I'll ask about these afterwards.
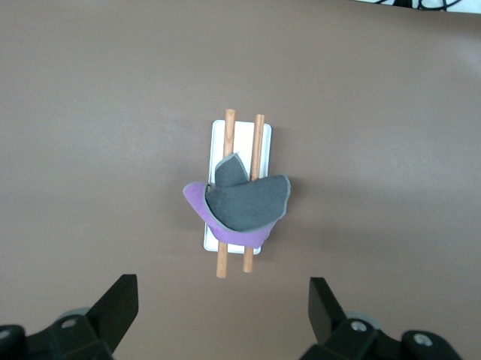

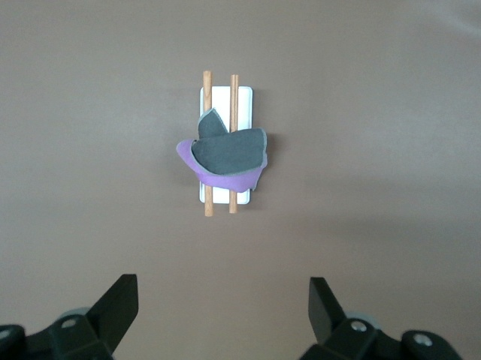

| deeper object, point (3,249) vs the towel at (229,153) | point (3,249) |
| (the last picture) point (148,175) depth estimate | 63.1 cm |
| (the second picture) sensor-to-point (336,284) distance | 62.7 cm |
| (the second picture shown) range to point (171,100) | 61.0 cm |
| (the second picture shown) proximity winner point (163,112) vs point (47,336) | point (47,336) |
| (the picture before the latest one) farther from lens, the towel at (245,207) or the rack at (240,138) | the rack |
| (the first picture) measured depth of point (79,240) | 54.7 cm |
